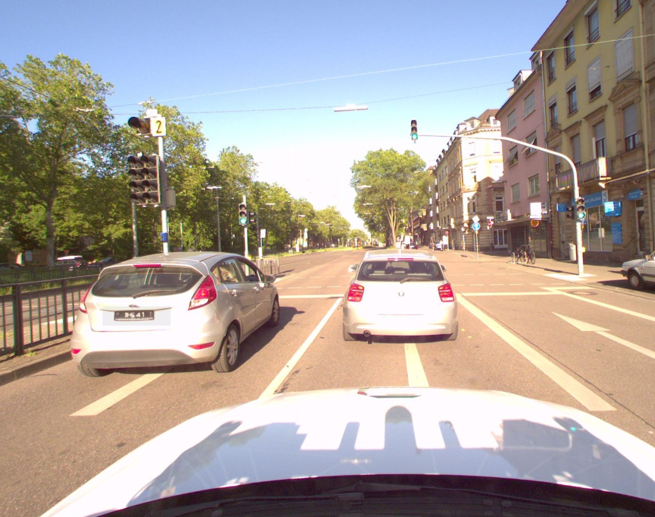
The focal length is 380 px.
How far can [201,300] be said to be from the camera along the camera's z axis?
15.1 feet

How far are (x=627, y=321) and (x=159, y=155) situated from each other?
10406 millimetres

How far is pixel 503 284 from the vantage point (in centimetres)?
1255

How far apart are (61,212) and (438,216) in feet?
198

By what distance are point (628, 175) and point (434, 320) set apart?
16091mm

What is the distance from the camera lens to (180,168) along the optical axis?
4568cm

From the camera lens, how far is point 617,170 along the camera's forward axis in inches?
638

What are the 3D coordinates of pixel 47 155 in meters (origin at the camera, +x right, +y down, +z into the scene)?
(-21.88, -8.27, 33.92)

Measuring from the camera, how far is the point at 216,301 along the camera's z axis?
15.6ft

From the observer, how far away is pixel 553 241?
2355 cm

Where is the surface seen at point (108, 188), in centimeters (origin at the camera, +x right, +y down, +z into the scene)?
(-2135, -705, 4157)

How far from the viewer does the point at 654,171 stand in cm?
1358

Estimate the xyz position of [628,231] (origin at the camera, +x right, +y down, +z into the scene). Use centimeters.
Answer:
(1420, -121, 1599)

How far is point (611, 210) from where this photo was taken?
16.3 m

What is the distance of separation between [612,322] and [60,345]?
29.3 feet

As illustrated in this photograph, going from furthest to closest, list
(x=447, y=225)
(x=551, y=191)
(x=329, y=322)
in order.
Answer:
(x=447, y=225)
(x=551, y=191)
(x=329, y=322)

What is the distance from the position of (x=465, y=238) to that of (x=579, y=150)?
31.6 m

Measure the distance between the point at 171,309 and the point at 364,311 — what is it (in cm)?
242

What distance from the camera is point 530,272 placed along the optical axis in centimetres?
1648

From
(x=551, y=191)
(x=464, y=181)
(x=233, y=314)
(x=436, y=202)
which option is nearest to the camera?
(x=233, y=314)

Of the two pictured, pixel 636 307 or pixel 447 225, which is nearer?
pixel 636 307

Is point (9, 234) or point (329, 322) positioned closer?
point (329, 322)

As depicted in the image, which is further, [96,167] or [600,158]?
[96,167]
